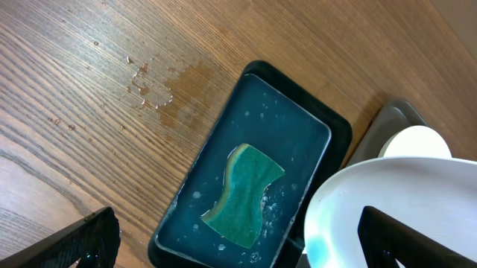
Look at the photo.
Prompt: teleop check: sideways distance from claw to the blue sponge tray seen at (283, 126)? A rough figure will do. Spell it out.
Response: right by sixty-four millimetres

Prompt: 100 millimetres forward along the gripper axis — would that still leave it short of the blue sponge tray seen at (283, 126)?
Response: yes

